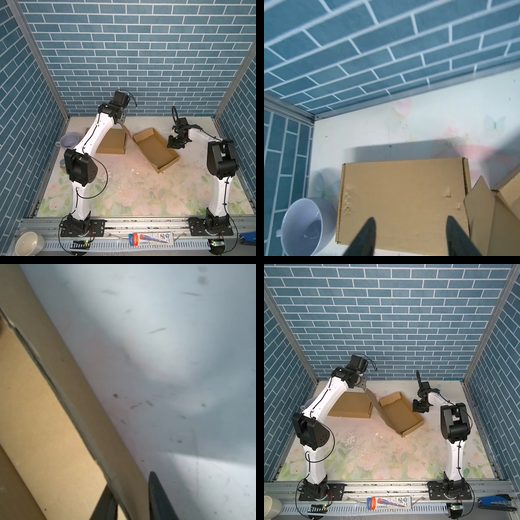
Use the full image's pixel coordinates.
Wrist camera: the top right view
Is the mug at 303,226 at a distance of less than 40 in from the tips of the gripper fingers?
yes
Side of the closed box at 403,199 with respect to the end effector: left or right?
The side of the gripper that the closed box at 403,199 is on is the left.
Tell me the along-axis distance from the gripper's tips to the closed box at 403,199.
The forward offset of the closed box at 403,199 from the gripper's fingertips along the approach axis is 14.8 cm.
